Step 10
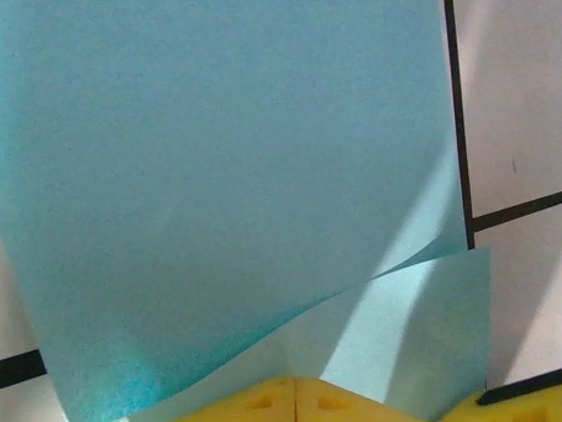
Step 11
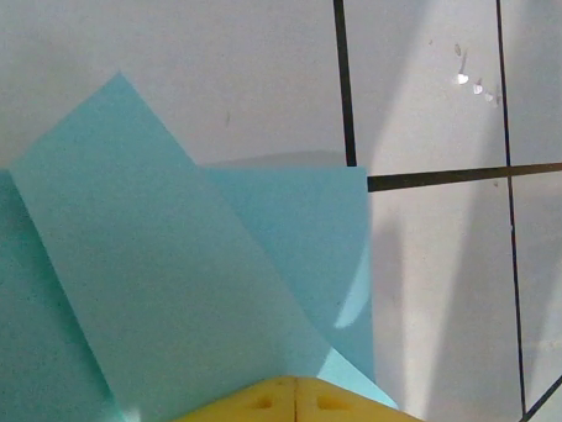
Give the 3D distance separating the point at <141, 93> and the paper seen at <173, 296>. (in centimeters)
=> 3.4 centimeters.
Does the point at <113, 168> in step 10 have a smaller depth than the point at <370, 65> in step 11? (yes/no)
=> Yes.
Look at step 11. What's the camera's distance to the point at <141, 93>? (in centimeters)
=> 8.0 centimeters.
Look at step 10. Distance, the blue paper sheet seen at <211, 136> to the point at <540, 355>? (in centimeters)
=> 13.0 centimeters.
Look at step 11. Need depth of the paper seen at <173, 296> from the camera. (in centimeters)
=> 8.0 centimeters.
